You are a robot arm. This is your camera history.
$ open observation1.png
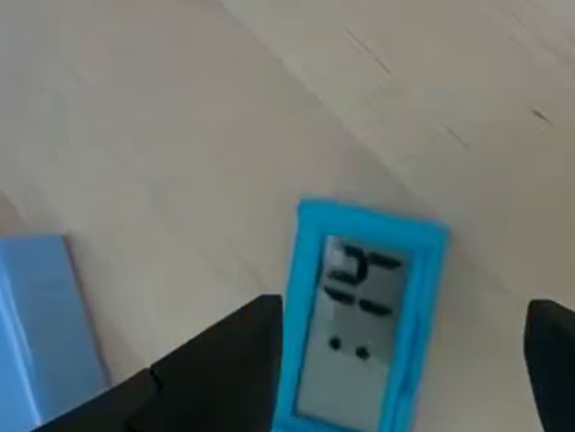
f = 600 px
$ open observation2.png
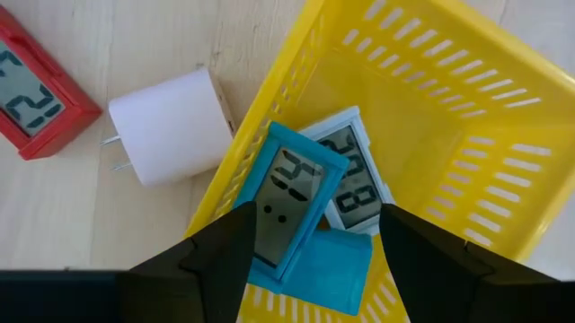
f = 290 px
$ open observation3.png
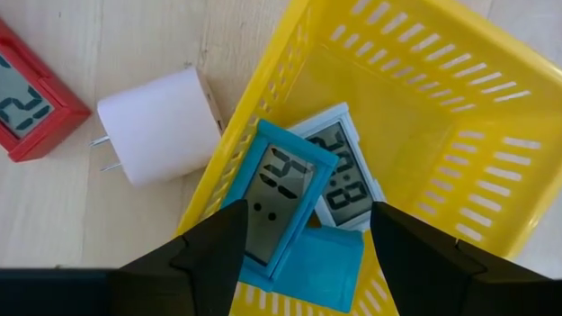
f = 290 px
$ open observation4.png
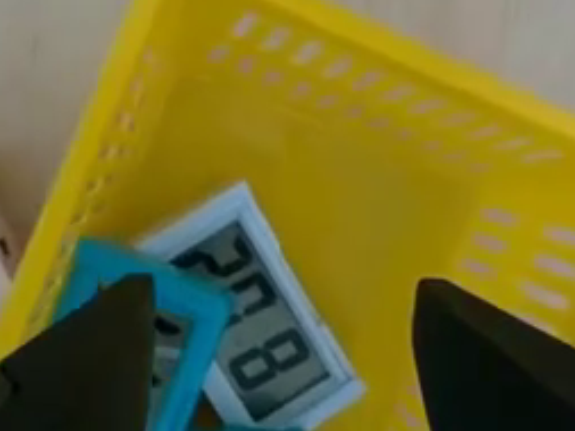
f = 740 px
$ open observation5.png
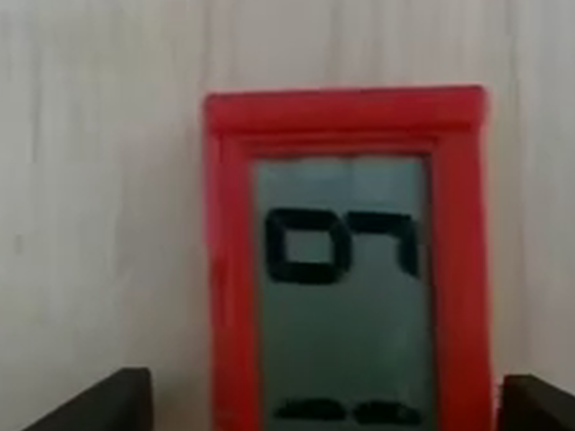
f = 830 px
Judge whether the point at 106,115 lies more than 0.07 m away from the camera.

Yes

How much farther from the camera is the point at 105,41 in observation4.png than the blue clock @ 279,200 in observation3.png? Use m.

0.059 m

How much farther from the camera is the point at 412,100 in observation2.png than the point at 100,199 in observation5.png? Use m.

0.035 m

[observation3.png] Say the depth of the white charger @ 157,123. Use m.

0.117 m

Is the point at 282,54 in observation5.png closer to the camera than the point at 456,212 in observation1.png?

Yes

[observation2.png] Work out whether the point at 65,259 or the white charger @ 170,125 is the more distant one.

The point at 65,259

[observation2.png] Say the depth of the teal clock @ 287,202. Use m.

0.118 m

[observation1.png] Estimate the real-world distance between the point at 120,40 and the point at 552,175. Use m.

0.126 m

